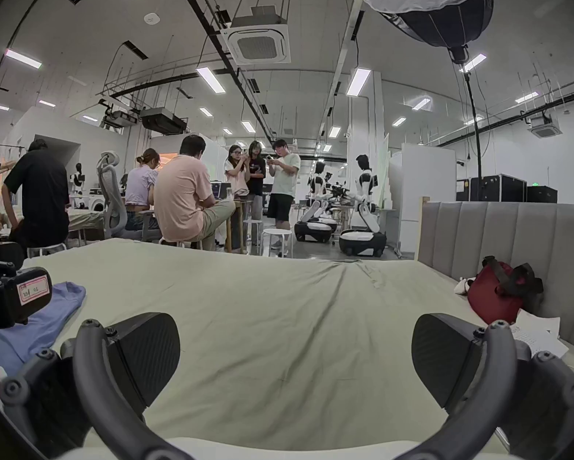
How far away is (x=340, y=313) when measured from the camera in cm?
55.7

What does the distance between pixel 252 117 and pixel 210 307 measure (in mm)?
7770

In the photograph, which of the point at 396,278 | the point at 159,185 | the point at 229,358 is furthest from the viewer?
the point at 159,185

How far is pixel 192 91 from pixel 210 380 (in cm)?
797.6

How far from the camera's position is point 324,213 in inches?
180.64

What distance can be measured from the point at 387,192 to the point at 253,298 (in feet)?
11.433

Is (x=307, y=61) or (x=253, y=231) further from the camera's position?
(x=307, y=61)

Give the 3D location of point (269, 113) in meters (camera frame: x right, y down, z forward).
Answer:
(-0.722, -4.529, 7.312)

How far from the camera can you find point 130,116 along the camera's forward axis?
16.687 feet

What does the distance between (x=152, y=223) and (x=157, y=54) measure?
19.133ft

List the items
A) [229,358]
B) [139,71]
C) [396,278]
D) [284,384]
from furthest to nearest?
[139,71]
[396,278]
[229,358]
[284,384]

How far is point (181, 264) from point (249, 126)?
739.4cm

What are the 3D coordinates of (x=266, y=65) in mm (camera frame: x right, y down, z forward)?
(-692, -4915, 4968)

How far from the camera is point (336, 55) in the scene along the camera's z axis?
4.173 meters

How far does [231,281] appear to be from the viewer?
2.448 ft

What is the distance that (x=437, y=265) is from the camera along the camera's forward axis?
33.49 inches

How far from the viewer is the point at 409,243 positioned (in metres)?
2.875

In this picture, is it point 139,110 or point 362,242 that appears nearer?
point 362,242

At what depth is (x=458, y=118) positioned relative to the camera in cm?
512.1

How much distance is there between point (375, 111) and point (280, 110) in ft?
12.044

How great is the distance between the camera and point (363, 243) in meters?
2.844

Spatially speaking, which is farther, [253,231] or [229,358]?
[253,231]

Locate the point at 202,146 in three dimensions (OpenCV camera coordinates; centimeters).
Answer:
(-70.8, -67.0, 154.4)
